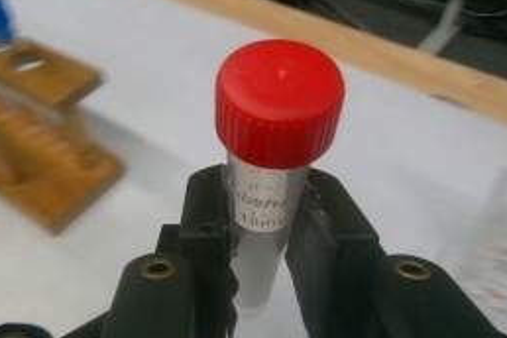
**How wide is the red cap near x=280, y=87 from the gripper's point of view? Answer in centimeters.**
1.9 cm

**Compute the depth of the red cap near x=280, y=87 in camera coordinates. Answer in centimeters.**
6.6 cm

